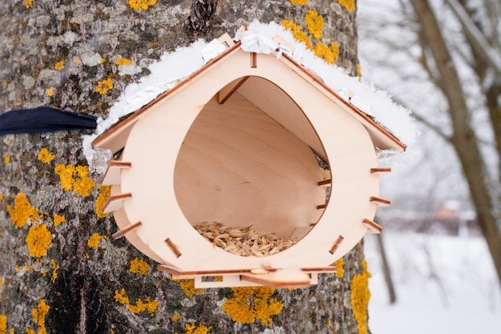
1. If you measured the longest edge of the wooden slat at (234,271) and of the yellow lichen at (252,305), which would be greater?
wooden slat
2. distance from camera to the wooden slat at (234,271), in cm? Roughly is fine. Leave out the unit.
59
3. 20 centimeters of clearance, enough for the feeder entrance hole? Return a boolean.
true
